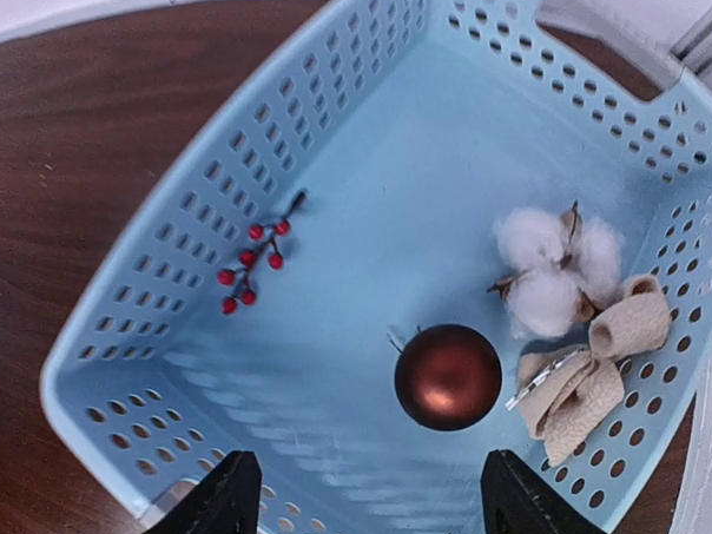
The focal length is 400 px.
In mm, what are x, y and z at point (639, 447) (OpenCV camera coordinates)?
(112, 72, 120)

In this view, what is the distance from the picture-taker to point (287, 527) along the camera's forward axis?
0.144 meters

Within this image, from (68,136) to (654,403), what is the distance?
0.379m

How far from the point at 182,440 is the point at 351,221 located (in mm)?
139

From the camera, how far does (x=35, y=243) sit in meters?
0.217

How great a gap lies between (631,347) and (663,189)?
130 mm

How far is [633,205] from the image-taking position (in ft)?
0.682

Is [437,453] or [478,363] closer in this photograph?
[478,363]

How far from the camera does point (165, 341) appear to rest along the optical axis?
7.46 inches

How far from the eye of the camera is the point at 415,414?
16.4 centimetres

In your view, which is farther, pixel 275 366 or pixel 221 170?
pixel 275 366

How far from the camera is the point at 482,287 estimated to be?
0.203 metres

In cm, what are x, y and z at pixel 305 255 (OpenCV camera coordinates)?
(-2.6, -0.6, 20.7)

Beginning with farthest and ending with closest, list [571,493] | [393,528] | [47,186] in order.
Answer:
[47,186] → [393,528] → [571,493]

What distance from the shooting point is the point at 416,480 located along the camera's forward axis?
18.8 centimetres

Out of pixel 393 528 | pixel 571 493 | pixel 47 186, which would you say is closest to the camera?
pixel 571 493

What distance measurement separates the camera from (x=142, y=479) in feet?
0.389

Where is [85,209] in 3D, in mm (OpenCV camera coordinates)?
(-177, -37, 219)

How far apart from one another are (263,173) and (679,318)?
0.205 m

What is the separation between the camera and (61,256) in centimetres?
21.5

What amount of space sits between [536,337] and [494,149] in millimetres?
109

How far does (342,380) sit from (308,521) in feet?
0.242

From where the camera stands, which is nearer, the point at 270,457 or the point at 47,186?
the point at 270,457
